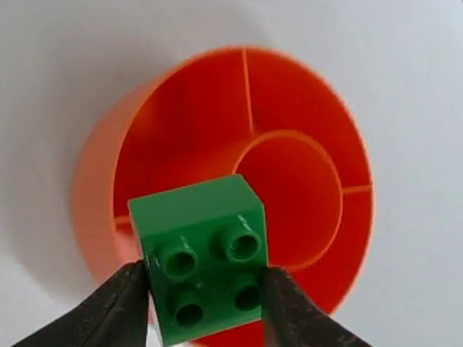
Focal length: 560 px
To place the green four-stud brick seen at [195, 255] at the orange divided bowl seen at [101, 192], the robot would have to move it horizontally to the left in the image.
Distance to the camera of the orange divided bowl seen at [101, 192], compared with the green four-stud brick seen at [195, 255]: farther.
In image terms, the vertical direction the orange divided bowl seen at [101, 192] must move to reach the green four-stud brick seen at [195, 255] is down.
